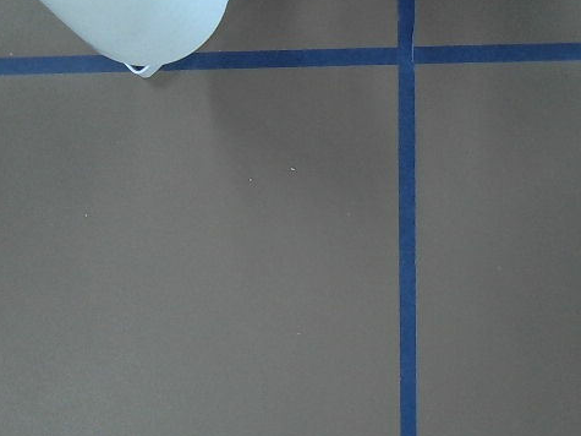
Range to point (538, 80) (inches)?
12.9in
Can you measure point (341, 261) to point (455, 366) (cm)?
9.5cm
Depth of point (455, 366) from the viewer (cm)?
34.2cm
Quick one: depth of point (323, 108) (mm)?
334mm
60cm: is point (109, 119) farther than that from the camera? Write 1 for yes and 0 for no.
0
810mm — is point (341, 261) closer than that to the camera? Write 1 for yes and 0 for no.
1
